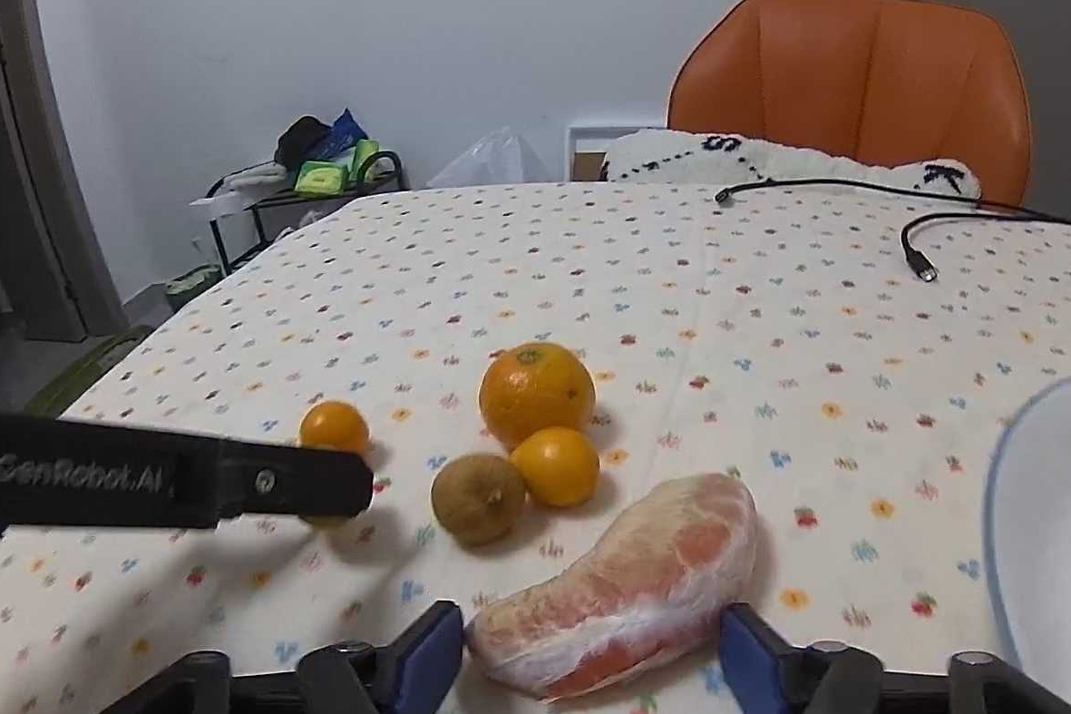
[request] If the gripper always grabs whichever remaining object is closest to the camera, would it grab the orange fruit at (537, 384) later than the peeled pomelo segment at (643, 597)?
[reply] yes
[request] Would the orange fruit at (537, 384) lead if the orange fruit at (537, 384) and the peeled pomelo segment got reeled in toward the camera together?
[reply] no
